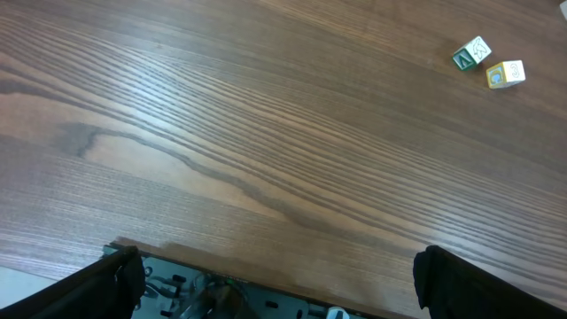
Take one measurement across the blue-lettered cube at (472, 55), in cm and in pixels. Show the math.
True size ≈ 3.0 cm
Opposite edges: (465, 45), (478, 63)
Size in the image = √((478 − 465)² + (63 − 45)²) = 22 px
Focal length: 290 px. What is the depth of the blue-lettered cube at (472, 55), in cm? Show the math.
Distance from the camera = focal length × true size / size in the image = 290 × 3.0 / 22 = 39.5 cm
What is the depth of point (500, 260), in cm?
39.6
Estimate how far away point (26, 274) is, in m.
0.33
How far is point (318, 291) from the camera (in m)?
0.36
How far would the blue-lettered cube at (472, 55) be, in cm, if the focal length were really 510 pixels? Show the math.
Distance from the camera = focal length × true size / size in the image = 510 × 3.0 / 22 = 69.5 cm
